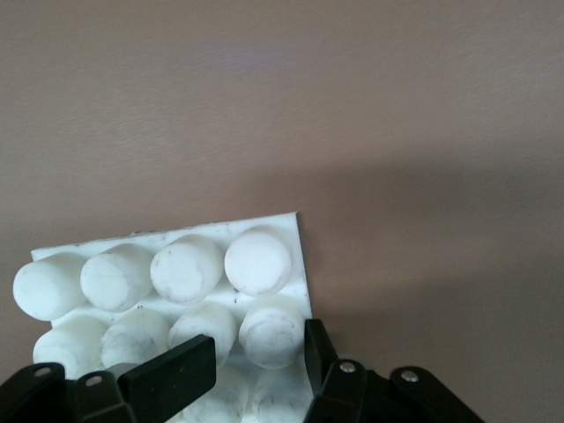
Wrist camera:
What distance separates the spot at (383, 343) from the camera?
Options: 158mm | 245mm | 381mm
158mm
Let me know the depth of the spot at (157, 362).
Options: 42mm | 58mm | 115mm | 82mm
115mm
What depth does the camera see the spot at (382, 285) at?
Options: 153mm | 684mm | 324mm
153mm
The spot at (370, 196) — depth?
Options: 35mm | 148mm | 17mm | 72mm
148mm
